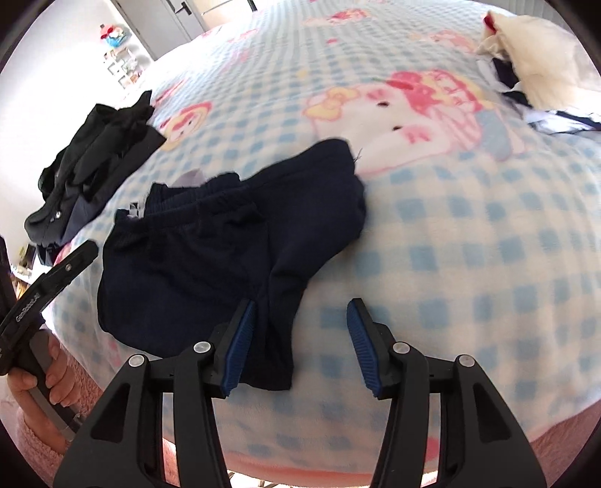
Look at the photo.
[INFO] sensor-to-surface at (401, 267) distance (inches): 4.3
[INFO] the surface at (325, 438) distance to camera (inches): 3.8
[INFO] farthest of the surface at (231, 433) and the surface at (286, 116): surface at (286, 116)
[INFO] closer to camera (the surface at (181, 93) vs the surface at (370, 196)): surface at (370, 196)
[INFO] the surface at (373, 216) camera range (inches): 5.0
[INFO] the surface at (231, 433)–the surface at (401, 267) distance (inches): 5.9
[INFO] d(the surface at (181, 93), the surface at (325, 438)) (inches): 25.4
